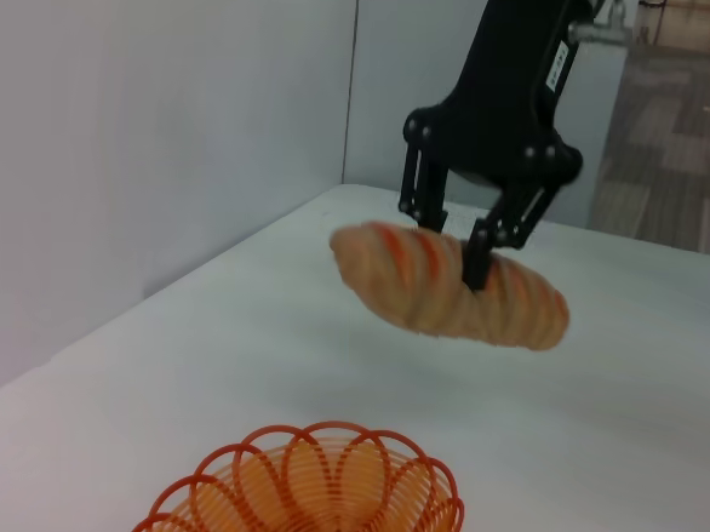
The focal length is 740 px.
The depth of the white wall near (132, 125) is 54 cm.
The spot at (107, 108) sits 51 cm from the camera.
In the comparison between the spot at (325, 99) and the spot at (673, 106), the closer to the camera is the spot at (325, 99).
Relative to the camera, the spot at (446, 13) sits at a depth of 84 cm.
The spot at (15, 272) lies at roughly 47 cm from the camera.
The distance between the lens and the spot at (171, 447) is 44 cm.
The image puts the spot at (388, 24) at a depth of 86 cm.
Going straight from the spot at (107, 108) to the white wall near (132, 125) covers 3 cm.
